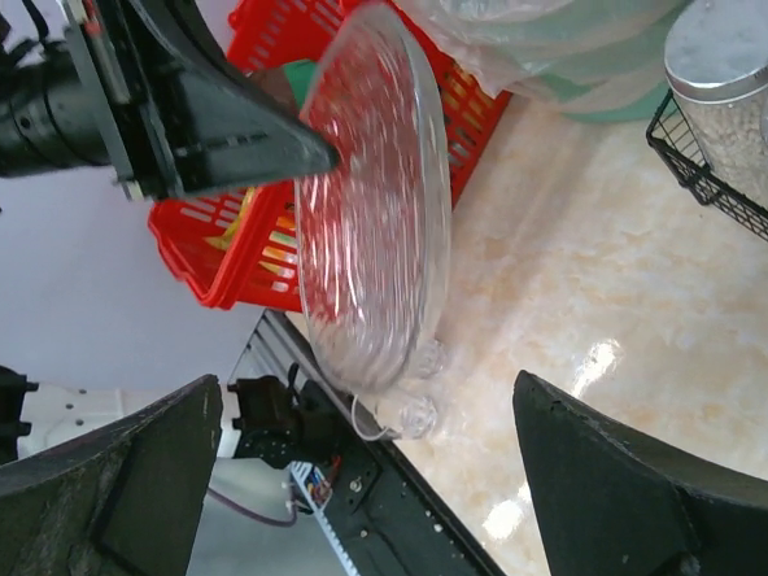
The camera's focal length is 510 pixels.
**Question:** To get the grain jar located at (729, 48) out of the picture by the longest sideways route, do I slide it right or left?
**Answer:** Left

**Question:** If only the right half of the picture were kept, would the grain jar be cropped out?
**Answer:** No

